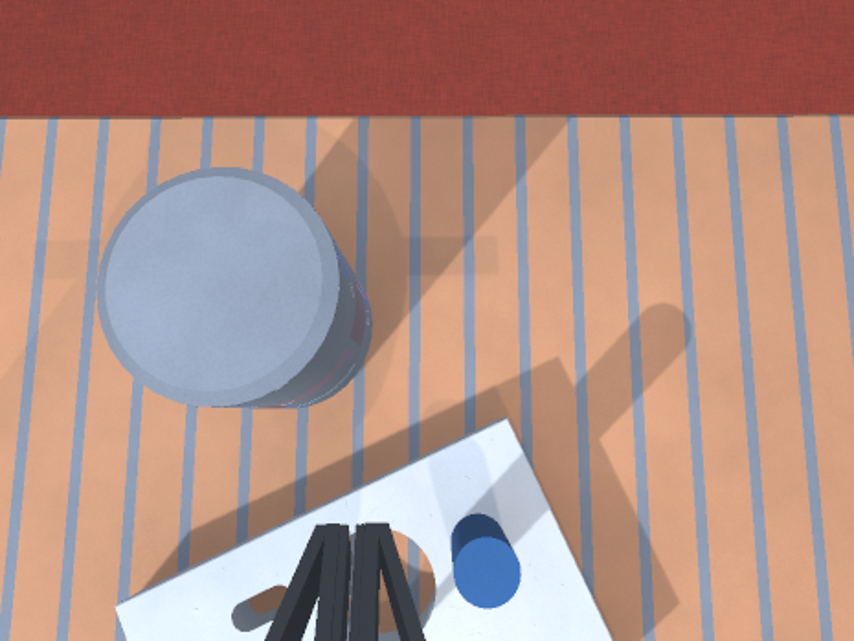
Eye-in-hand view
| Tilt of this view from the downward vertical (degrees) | 6 |
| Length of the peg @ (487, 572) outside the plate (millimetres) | 57 |
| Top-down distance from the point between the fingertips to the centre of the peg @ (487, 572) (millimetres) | 38 |
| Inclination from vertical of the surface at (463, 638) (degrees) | 90 |
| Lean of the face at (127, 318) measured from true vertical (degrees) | 90 |
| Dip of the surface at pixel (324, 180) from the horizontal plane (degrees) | 0 |
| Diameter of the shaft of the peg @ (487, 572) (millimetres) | 20 |
